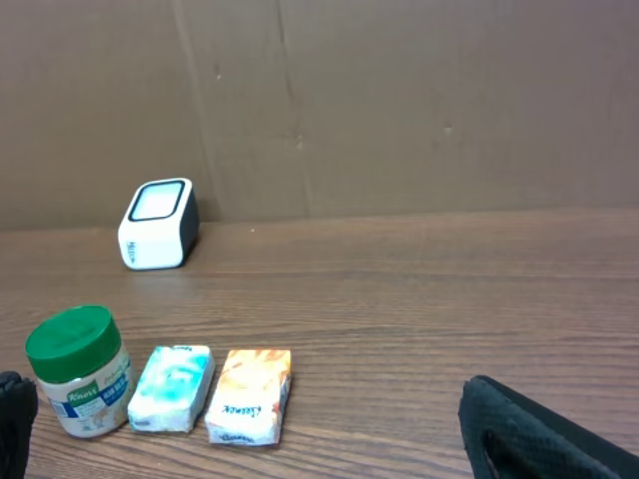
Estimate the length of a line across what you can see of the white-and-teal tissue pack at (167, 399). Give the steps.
Physical size ≈ 7.4 cm
Edges: (154, 432), (190, 346)
Size in pixels = √((190 - 154)² + (432 - 346)²) = 93 px
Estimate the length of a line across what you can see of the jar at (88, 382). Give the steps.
Physical size ≈ 10.1 cm
Edges: (60, 312), (109, 431)
Size in pixels = √((109 - 60)² + (431 - 312)²) = 129 px
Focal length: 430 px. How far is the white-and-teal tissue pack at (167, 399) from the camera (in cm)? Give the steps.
Distance from the camera = focal length · physical size / size in pixels = 430 · 7.4 / 93 = 34.2 cm
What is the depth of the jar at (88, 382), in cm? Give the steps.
Distance from the camera = focal length · physical size / size in pixels = 430 · 10.1 / 129 = 33.7 cm
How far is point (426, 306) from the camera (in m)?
0.413
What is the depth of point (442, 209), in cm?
59.0
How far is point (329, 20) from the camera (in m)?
0.531
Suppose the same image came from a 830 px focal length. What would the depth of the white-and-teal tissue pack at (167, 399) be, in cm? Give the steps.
Distance from the camera = focal length · physical size / size in pixels = 830 · 7.4 / 93 = 66.0 cm
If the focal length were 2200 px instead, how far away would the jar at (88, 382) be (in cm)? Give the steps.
Distance from the camera = focal length · physical size / size in pixels = 2200 · 10.1 / 129 = 172.2 cm
